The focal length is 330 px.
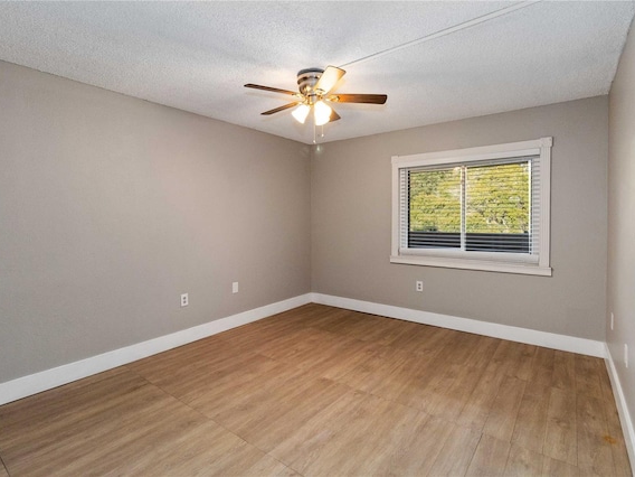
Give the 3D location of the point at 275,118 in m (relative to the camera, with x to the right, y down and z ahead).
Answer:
(-0.46, -1.32, 3.67)

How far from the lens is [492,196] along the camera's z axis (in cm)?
364

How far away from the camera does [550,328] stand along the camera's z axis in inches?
128

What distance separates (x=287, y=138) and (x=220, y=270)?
203 cm

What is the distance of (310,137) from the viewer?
4.51m

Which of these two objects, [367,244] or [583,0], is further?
[367,244]

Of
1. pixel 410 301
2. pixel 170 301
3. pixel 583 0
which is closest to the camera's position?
pixel 583 0

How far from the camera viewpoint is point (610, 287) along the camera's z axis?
106 inches

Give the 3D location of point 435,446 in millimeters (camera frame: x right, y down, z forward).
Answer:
(671, 1180, 1897)

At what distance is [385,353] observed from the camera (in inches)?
126

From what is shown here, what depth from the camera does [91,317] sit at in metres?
2.79

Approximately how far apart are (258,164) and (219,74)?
1.67m

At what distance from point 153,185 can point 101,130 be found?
0.61m

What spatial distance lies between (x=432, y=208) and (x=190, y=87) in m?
2.93

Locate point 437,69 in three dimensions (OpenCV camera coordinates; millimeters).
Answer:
(897, -1255, 2489)

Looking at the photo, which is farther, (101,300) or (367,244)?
(367,244)

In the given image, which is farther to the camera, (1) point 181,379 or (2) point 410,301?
(2) point 410,301

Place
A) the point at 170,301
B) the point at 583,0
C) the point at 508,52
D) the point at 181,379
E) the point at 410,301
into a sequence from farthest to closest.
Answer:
the point at 410,301 > the point at 170,301 > the point at 181,379 > the point at 508,52 > the point at 583,0

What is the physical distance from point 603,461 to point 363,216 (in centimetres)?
325

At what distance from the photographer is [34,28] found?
6.45ft

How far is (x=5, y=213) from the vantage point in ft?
7.73

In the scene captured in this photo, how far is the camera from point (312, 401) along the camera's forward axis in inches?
93.7

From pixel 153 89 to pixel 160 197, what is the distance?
97 cm
